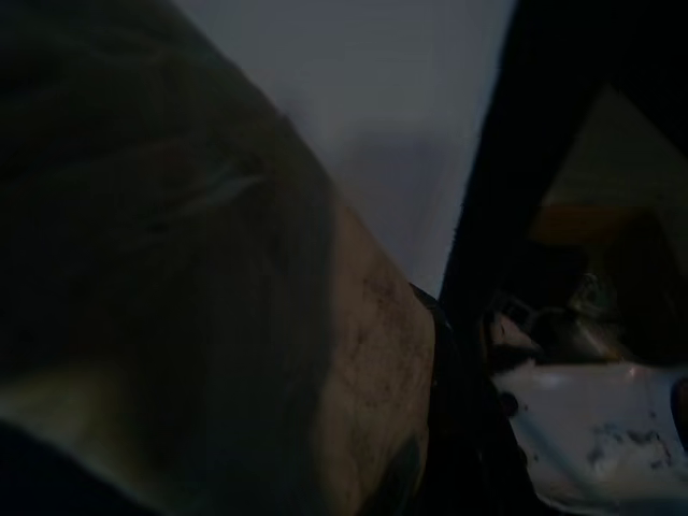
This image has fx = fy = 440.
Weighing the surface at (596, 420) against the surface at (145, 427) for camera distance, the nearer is the surface at (145, 427).
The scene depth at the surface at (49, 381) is six centimetres.
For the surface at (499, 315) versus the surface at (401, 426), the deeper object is the surface at (499, 315).
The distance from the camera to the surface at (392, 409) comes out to six centimetres.
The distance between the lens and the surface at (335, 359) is six centimetres.
